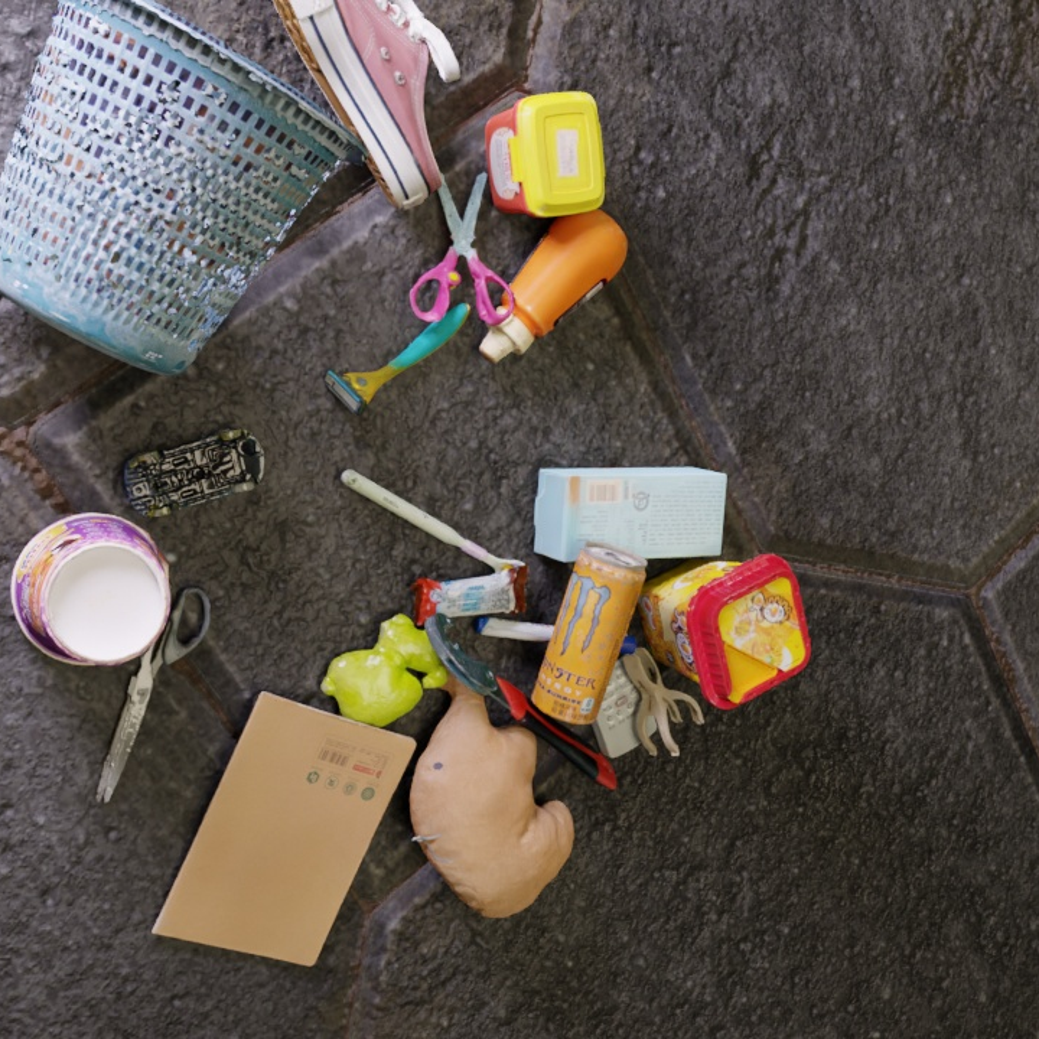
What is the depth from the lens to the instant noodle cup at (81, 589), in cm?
91.2
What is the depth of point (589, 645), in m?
1.071
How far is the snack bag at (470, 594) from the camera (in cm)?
109.5
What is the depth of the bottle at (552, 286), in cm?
108.0
